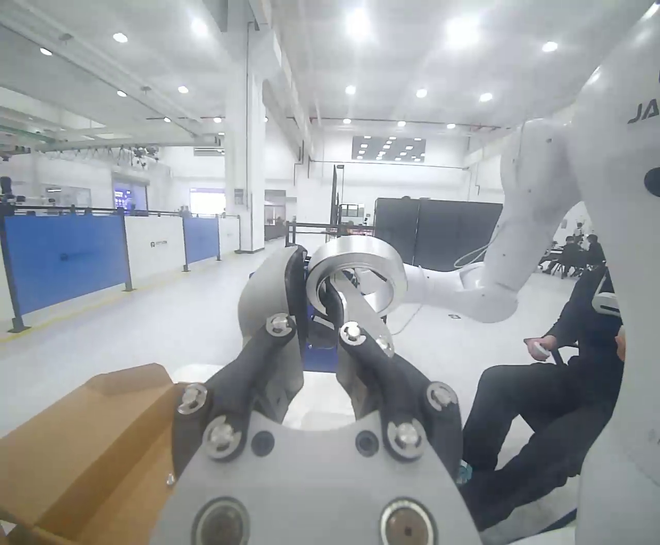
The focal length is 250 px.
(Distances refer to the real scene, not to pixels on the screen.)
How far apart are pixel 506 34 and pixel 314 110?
16.355ft

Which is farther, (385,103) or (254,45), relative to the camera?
(385,103)

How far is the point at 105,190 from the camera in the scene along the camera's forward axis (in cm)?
616.7

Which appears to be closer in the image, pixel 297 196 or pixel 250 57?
pixel 250 57

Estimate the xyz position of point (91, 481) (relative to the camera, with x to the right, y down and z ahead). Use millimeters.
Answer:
(-334, 305, 318)

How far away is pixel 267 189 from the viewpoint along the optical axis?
776.7 centimetres

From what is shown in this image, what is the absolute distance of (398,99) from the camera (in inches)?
266.09

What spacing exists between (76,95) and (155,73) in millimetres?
1661

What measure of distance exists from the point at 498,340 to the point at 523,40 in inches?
247.61

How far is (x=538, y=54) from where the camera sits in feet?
15.47

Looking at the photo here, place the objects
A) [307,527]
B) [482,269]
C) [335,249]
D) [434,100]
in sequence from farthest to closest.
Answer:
[434,100]
[482,269]
[335,249]
[307,527]

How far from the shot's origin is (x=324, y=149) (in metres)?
7.84

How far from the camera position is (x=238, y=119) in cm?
586.3

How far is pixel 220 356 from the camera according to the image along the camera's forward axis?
1.98m

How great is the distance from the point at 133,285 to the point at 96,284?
0.56 meters

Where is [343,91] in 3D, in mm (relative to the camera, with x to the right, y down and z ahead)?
(650, -5006, 6681)

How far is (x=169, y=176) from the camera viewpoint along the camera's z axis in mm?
6630
